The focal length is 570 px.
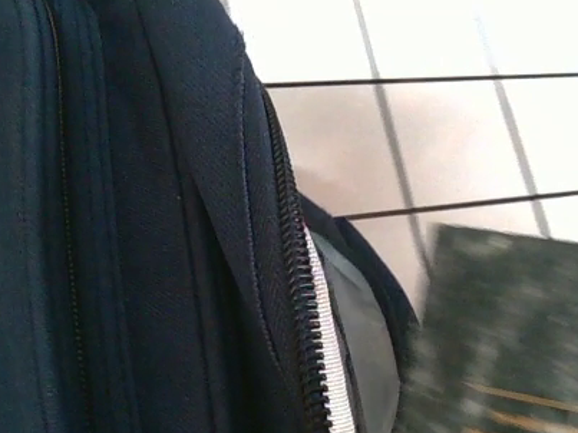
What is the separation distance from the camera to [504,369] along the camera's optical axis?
0.561 feet

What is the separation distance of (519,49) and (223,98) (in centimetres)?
41.5

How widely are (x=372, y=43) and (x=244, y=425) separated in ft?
1.21

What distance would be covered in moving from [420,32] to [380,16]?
0.03 metres

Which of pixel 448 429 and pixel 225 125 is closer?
pixel 225 125

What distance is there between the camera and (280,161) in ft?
0.34

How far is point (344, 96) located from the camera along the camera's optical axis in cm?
40.2

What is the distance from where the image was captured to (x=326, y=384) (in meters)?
0.08

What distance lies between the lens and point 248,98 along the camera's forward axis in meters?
0.11

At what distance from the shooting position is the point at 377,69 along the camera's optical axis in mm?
417

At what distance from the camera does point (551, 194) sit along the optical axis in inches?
16.18

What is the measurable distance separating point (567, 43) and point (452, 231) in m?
0.36

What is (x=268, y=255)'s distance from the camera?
94 mm

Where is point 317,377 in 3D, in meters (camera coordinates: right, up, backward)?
(0.004, -0.024, -0.083)

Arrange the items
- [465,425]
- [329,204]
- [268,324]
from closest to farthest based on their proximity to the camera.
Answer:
[268,324]
[465,425]
[329,204]

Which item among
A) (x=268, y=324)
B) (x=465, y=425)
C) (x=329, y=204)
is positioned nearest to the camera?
(x=268, y=324)

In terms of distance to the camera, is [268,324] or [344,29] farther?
[344,29]

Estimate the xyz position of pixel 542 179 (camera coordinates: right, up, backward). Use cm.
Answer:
(18.7, 2.7, -41.4)

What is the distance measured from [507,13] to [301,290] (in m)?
0.45

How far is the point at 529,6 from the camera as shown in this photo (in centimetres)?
47.4

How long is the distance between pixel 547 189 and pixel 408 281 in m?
0.14

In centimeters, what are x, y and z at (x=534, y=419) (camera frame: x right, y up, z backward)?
(7.5, -6.2, -16.5)

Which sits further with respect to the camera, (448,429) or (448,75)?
(448,75)
